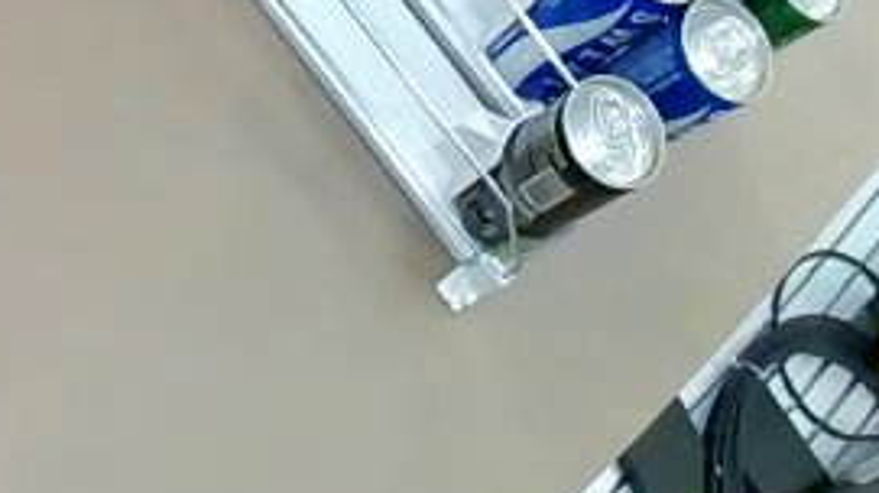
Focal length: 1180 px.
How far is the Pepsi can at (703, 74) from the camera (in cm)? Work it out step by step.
Real span: about 4.6 cm
Edges: (670, 26), (729, 112)
Span in pixels = sqrt((729 - 670)^2 + (112 - 26)^2) = 104 px
Distance = focal length * real span / span in pixels = 1180 * 4.6 / 104 = 52.2 cm
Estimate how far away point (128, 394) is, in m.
0.532
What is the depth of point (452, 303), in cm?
58.4
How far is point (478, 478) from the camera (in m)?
0.569
